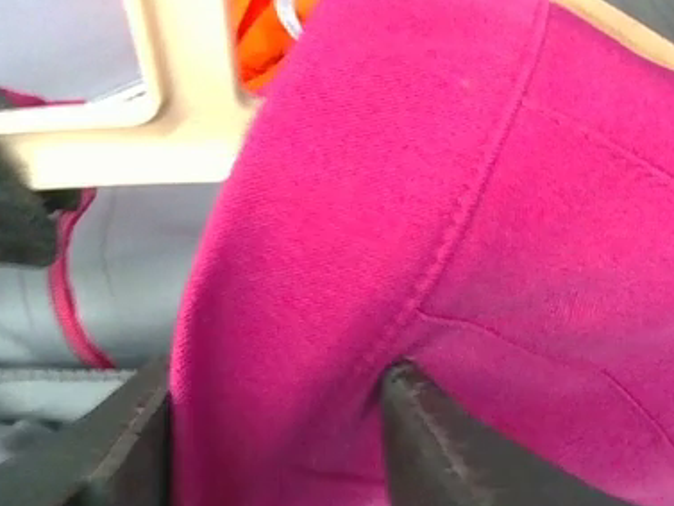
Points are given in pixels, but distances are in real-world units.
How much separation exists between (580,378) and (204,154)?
8.4 cm

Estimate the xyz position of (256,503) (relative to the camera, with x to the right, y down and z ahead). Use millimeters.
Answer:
(-14, 43, 131)

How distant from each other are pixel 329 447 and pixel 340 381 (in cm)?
1.5

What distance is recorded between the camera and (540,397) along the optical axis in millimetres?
152

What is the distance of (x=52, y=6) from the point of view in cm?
57.7

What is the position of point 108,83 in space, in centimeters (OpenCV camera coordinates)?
(-19.5, -14.4, 65.2)

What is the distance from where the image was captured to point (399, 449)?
124 mm

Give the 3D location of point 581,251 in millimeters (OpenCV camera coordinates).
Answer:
(43, 0, 138)

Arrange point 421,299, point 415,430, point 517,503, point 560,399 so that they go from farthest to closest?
point 560,399 > point 421,299 > point 415,430 > point 517,503

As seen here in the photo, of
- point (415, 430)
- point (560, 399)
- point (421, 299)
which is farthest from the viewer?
point (560, 399)

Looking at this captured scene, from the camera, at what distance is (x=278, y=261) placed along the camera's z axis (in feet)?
0.40

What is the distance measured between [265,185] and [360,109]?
19mm

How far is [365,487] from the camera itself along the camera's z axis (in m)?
0.15

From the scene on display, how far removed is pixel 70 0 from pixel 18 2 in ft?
0.12

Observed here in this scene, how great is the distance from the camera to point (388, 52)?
126mm

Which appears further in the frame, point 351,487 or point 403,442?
point 351,487

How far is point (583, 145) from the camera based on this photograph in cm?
13.5

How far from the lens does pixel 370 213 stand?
0.405 feet

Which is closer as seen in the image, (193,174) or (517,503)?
(517,503)

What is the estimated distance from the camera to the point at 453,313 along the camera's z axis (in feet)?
0.44

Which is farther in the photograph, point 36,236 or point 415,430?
point 36,236

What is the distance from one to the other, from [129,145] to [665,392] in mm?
117

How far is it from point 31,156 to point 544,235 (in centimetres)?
9.5
